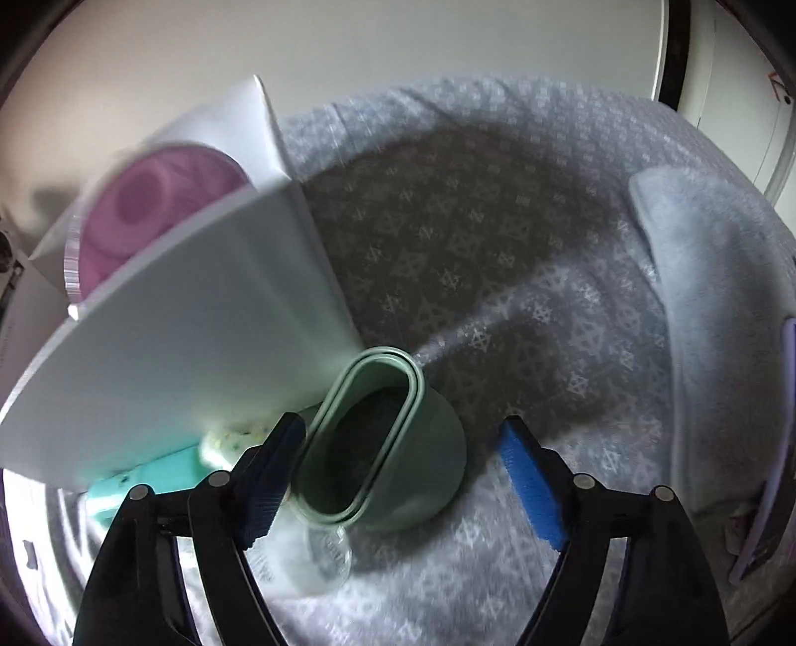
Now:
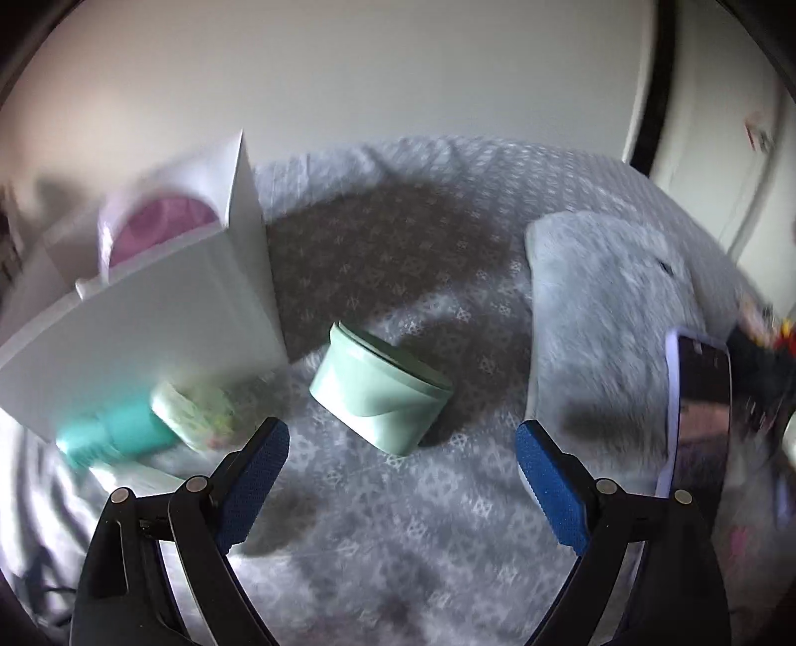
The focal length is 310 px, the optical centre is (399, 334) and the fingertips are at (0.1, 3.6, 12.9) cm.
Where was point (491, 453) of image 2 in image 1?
[639, 472]
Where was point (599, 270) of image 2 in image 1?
[728, 243]
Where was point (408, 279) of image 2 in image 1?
[513, 245]
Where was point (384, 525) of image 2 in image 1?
[533, 575]
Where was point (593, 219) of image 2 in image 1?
[697, 178]
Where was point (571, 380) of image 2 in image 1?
[725, 383]
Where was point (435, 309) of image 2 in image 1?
[557, 285]
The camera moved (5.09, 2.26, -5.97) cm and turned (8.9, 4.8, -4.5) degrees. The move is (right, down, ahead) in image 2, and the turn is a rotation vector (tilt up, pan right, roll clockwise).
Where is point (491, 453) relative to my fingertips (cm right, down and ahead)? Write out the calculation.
Same point in image 1: (639, 472)
Lens distortion: too large to triangulate
Estimated depth ≈ 16.5 cm
Right of the camera ≈ 5.3 cm
Down from the camera ≈ 6.9 cm
Offset = (right, down, depth) - fingertips = (5.3, 6.9, 16.5) - (0.1, 3.6, 12.9) = (5.2, 3.3, 3.6) cm
Between the fingers? no
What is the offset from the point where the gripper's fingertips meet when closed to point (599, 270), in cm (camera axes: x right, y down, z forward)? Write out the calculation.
Same point in image 1: (728, 243)
Lens distortion: too large to triangulate
Estimated depth ≈ 19.9 cm
Right of the camera ≈ 15.4 cm
Down from the camera ≈ -5.0 cm
Offset = (right, down, depth) - fingertips = (15.4, -5.0, 19.9) - (0.1, 3.6, 12.9) = (15.3, -8.6, 7.0) cm
Between the fingers? no
